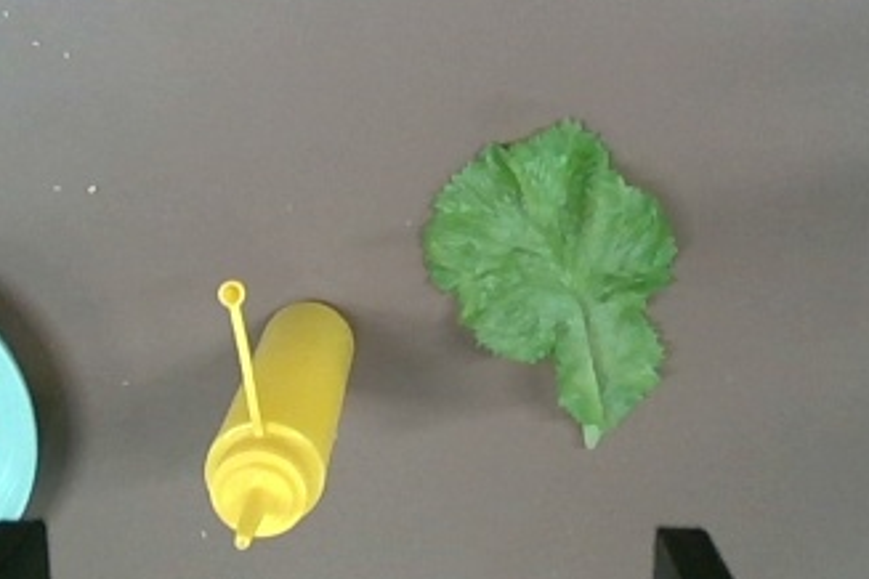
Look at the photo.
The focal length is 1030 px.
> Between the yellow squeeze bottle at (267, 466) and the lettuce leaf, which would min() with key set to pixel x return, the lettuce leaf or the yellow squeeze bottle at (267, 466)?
the yellow squeeze bottle
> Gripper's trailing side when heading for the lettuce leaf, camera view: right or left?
left
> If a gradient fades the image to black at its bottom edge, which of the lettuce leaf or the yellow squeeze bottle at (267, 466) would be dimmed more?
the yellow squeeze bottle
